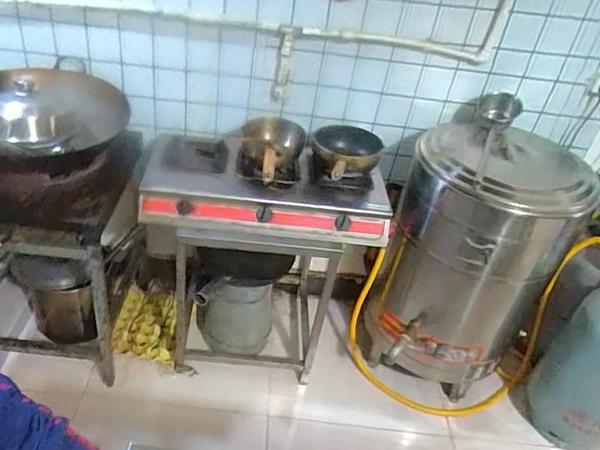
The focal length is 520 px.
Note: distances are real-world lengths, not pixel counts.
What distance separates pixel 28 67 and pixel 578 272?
187.1 centimetres

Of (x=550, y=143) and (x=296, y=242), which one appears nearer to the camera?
(x=296, y=242)

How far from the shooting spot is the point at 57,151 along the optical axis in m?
1.430

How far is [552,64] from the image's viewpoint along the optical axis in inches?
64.12

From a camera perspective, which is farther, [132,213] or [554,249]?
[132,213]

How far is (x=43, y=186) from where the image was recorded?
1.305 meters

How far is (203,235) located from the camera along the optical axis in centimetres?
146.1

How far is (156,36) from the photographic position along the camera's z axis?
153.8 cm

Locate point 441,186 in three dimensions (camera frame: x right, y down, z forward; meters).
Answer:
(0.382, -0.101, 1.462)

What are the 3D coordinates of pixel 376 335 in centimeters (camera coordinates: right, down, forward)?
(27.6, 40.7, 190.3)

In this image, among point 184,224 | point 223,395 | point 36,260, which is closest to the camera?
point 184,224

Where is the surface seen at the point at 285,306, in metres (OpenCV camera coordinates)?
(-0.063, 0.343, 2.159)

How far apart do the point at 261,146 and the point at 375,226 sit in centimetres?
39.6

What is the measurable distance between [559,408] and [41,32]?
6.457 feet

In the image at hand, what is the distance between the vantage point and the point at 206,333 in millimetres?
1879

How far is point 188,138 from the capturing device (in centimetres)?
163.2

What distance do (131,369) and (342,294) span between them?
90.5 centimetres

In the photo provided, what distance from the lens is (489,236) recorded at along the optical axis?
1430 mm

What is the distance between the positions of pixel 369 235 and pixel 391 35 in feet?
1.974

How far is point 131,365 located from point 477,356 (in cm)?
116.4

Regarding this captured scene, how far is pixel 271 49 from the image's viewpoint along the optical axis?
5.215ft

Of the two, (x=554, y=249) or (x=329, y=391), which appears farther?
(x=329, y=391)

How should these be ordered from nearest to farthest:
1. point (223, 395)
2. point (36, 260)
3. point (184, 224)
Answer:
point (184, 224) → point (36, 260) → point (223, 395)
